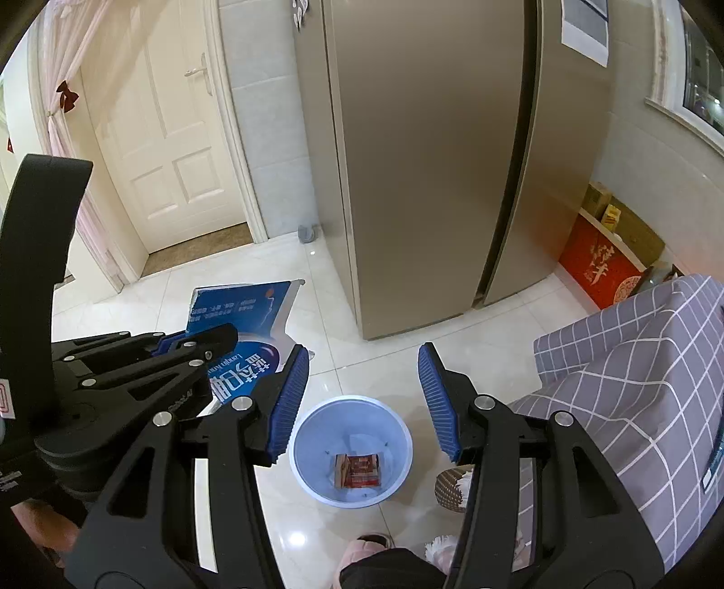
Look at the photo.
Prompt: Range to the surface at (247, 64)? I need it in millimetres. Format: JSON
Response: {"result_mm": 791}

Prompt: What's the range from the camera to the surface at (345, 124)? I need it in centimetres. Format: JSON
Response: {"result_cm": 43}

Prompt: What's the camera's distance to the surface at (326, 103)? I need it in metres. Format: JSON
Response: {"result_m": 0.50}

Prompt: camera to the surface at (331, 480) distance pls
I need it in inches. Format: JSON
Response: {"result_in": 22}

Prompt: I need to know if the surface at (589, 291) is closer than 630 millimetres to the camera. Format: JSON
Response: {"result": false}

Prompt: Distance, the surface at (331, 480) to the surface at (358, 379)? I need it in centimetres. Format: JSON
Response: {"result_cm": 34}

